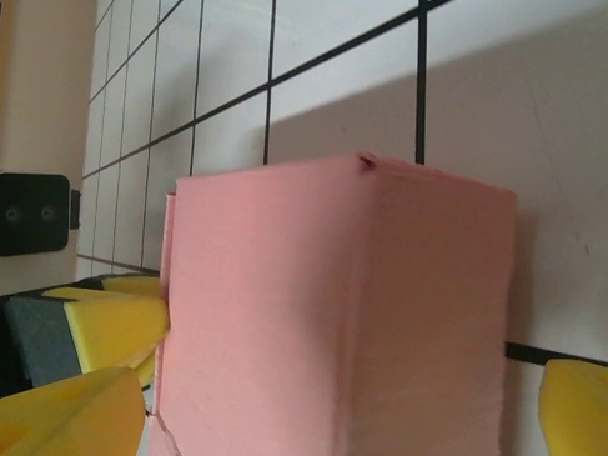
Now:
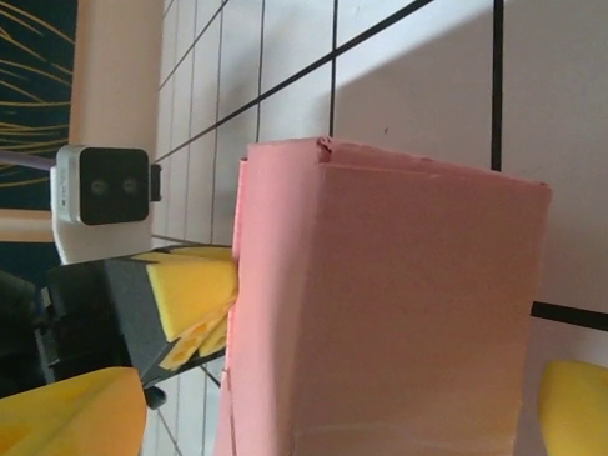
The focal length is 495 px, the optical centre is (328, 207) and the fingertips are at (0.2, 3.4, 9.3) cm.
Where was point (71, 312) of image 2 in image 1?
out of view
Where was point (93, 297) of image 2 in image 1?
out of view
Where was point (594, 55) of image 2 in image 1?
[503, 111]
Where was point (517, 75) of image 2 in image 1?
[438, 124]
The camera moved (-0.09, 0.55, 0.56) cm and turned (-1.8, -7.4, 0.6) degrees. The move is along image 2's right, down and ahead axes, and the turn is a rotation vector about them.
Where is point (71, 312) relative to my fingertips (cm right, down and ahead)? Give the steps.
In image 1: out of view, so can't triangulate
Estimated depth ≈ 23.3 cm
Right of the camera = (x - centre x) * depth / focal length = (71 - 328) * 23.3 / 495 = -12.1 cm
Down from the camera = (y - centre y) * depth / focal length = (312 - 207) * 23.3 / 495 = 4.9 cm
From the fingertips = (right, down, depth) - fingertips = (-12.1, 4.9, 23.3) - (0.2, 3.4, 9.3) = (-12.3, 1.5, 14.0) cm
Between the fingers? no
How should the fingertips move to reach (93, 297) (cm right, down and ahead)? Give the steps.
In image 1: out of view, so can't triangulate
Estimated depth ≈ 23.9 cm
Right of the camera ≈ -11.5 cm
Down from the camera ≈ 4.4 cm
From the fingertips = (right, down, depth) - fingertips = (-11.5, 4.4, 23.9) - (0.2, 3.4, 9.3) = (-11.7, 1.0, 14.6) cm
Between the fingers? no
